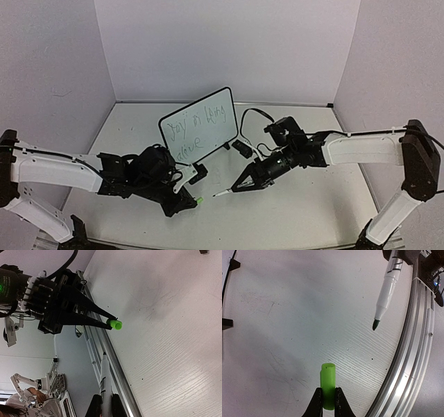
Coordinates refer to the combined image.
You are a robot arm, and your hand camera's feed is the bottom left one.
From this vantage point, how far off is the marker located at (104, 371)?
=> 4.3 inches
what depth is pixel (194, 375) at
=> 6.2 inches
Say the depth of pixel (143, 352).
=> 9.7 inches
camera distance: pixel (129, 271) less than pixel (182, 311)? Write 1 for yes and 0 for no.
=> 0
What distance is there between the marker located at (104, 371) and pixel (168, 409)?
=> 6.5 inches
What's the z-distance of pixel (168, 409) from the camera?
=> 7.2 inches
hey which is further back, pixel (127, 320) or pixel (192, 284)
=> Pixel (127, 320)
